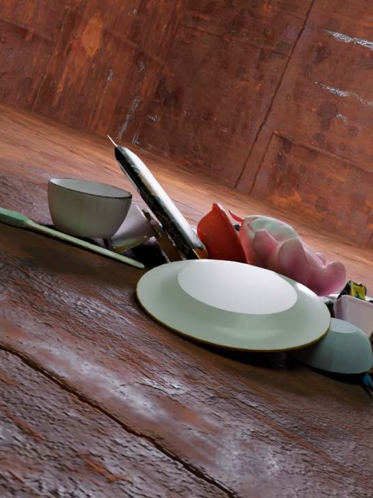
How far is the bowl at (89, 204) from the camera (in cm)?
90.1
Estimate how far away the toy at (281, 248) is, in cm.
97.1
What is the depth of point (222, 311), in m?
0.732
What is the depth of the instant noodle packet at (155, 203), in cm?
93.1
